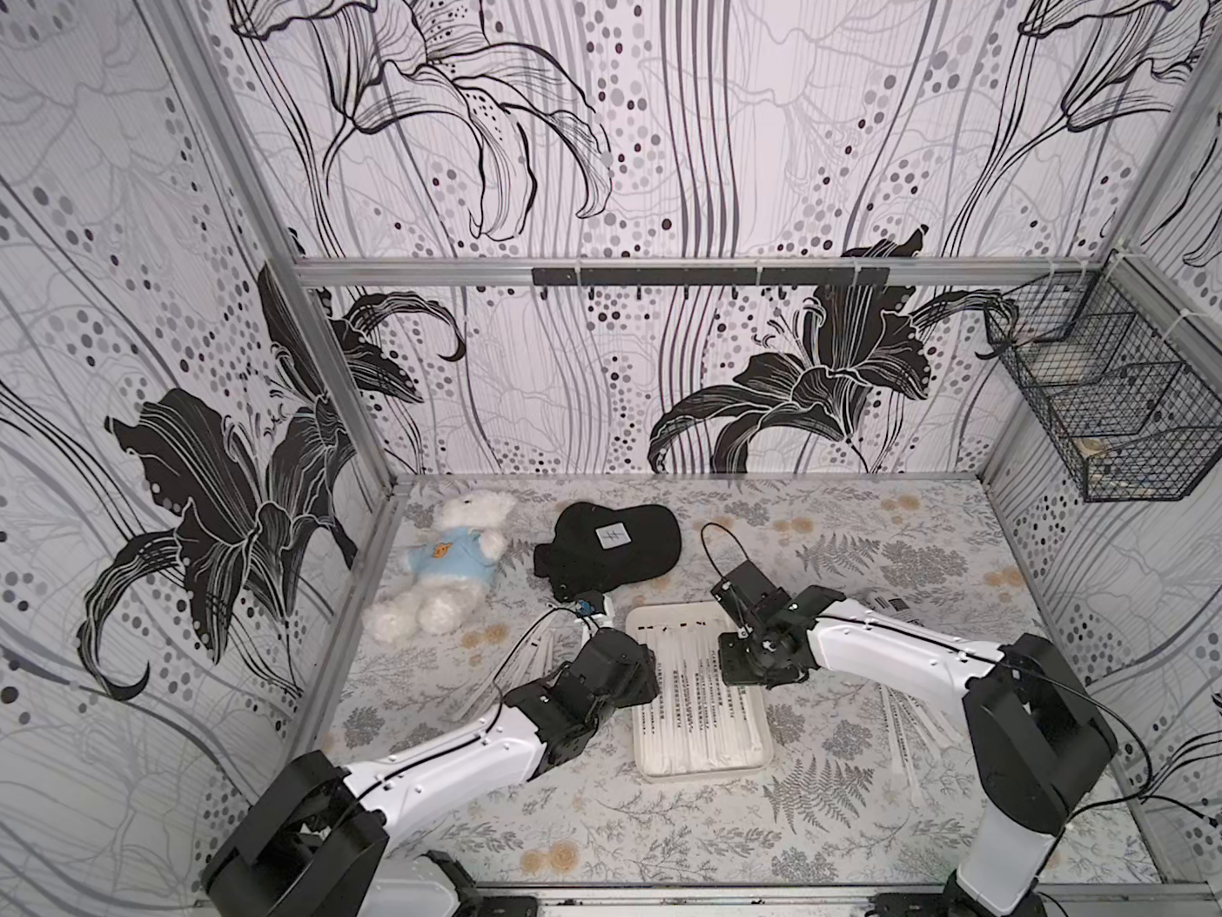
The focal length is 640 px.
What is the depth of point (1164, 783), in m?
0.85
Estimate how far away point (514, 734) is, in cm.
57.7
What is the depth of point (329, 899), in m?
0.42
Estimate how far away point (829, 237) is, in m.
0.93
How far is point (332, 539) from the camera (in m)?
1.09
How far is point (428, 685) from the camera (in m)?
0.97
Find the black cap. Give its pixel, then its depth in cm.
(593, 548), 108.7 cm
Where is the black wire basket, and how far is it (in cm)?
(1130, 387), 90.6 cm
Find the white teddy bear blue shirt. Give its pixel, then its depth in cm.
(453, 567), 101.8 cm
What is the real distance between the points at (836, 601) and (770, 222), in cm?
57.1
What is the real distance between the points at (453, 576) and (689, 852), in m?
0.53
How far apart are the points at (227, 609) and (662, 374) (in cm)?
74.2
